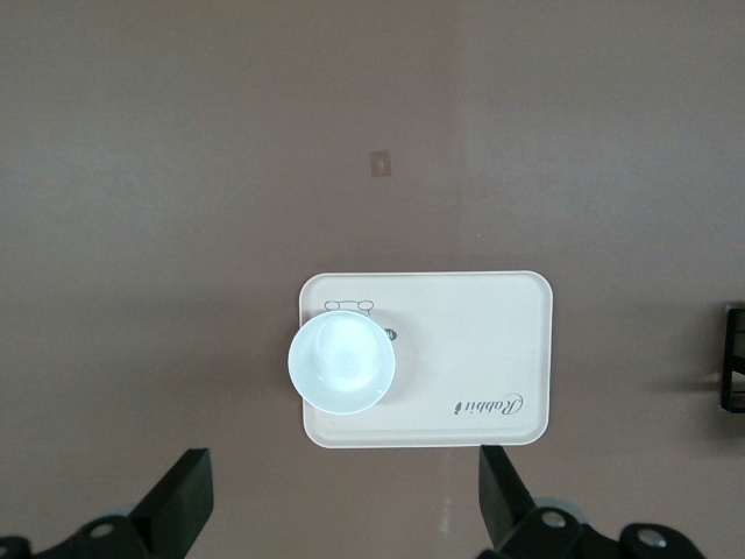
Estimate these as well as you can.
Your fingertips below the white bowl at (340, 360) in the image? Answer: Yes.
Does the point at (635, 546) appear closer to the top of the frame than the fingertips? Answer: No.
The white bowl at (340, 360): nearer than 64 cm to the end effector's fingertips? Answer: Yes.
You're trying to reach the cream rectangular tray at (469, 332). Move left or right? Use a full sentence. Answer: Relative to the end effector, the cream rectangular tray at (469, 332) falls on the right.
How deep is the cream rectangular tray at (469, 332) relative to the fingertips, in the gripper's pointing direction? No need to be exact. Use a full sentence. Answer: The remaining forward travel before the fingers are even with the cream rectangular tray at (469, 332) is 15 in.
